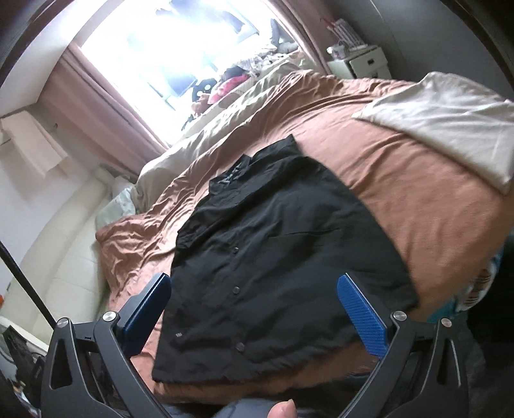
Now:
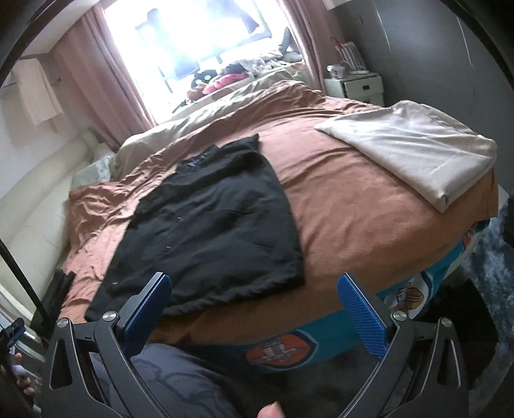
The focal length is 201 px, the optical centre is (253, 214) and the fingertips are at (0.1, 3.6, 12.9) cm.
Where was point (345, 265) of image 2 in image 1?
[446, 273]
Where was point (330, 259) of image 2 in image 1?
[433, 271]
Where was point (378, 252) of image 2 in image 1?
[469, 251]
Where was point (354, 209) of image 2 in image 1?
[438, 208]
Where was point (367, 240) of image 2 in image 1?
[458, 241]
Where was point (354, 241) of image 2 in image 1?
[448, 244]
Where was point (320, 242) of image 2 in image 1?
[417, 253]
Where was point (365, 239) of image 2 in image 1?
[456, 240]
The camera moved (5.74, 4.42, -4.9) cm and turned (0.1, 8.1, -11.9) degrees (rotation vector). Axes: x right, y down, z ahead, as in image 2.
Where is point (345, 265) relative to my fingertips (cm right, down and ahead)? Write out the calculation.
Same point in image 1: (446, 273)
Lens distortion: too large to triangulate
Depth by eye ≈ 19.0 cm
Right of the camera ≈ 9.7 cm
Down from the camera ≈ 5.4 cm
Offset = (right, down, depth) - fingertips = (9.7, 5.4, 19.0) - (0.1, 3.6, 12.9) = (9.6, 1.8, 6.1) cm
If I closed now, would that point be between the fingertips? no
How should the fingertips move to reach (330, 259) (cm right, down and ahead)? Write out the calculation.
Same point in image 1: (433, 271)
Lens distortion: too large to triangulate
Depth by eye ≈ 20.2 cm
Right of the camera ≈ 8.4 cm
Down from the camera ≈ 5.0 cm
Offset = (right, down, depth) - fingertips = (8.4, 5.0, 20.2) - (0.1, 3.6, 12.9) = (8.3, 1.4, 7.3) cm
If I closed now, would that point be between the fingertips? no
